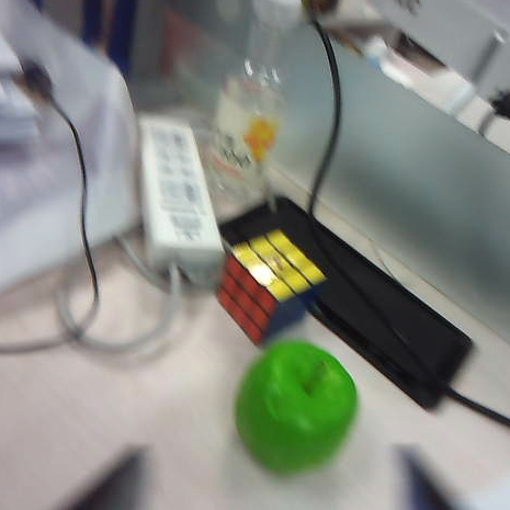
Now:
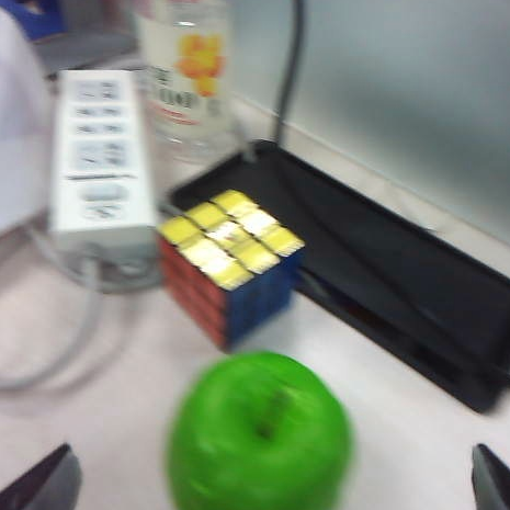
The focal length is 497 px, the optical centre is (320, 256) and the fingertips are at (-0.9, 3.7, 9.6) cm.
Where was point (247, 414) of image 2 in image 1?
[298, 374]
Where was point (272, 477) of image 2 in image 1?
[312, 414]
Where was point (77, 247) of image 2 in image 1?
[168, 257]
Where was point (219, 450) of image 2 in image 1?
[283, 391]
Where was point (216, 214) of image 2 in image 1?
[269, 247]
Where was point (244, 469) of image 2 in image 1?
[296, 406]
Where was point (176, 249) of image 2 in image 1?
[244, 268]
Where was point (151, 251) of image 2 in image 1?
[213, 269]
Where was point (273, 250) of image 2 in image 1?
[308, 280]
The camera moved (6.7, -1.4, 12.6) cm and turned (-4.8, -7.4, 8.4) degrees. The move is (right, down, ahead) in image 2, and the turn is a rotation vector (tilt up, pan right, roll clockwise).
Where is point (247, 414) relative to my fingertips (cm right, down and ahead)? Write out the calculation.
Same point in image 1: (298, 374)
Lens distortion: small
With the camera's turn undone = (298, 374) rotated by (4.8, 7.4, -8.4) degrees = (376, 329)
Shift in x = 376 - 247 = 129 px
Pixels from centre = 376 - 320 = 56 px
Depth = (focal length × move right - pixels from centre × move ahead) / shift = (497 × 6.7 - 56 × 12.6) / 129 = (3329.9 - 705.6) / 129 = 2624.3 / 129 = 20.3 cm
Right of the camera = (x - centre x) × depth / focal length = (247 - 320) × 20.3 / 497 = -3.0 cm
Down from the camera = (y - centre y) × depth / focal length = (414 - 256) × 20.3 / 497 = 6.5 cm
From the fingertips = (right, down, depth) - fingertips = (-3.0, 6.5, 20.3) - (-0.9, 3.7, 9.6) = (-2.1, 2.8, 10.7) cm
Would closing now pinch that exact spot? no
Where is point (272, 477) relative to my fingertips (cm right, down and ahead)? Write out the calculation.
Same point in image 1: (312, 414)
Lens distortion: small
With the camera's turn undone = (312, 414) rotated by (4.8, 7.4, -8.4) degrees = (396, 365)
Shift in x = 396 - 272 = 124 px
Pixels from centre = 396 - 320 = 76 px
Depth = (focal length × move right - pixels from centre × move ahead) / shift = (497 × 6.7 - 76 × 12.6) / 124 = (3329.9 - 957.6) / 124 = 2372.3 / 124 = 19.1 cm
Right of the camera = (x - centre x) × depth / focal length = (272 - 320) × 19.1 / 497 = -1.8 cm
Down from the camera = (y - centre y) × depth / focal length = (477 - 256) × 19.1 / 497 = 8.5 cm
From the fingertips = (right, down, depth) - fingertips = (-1.8, 8.5, 19.1) - (-0.9, 3.7, 9.6) = (-0.9, 4.8, 9.5) cm
Would closing now pinch that exact spot? no
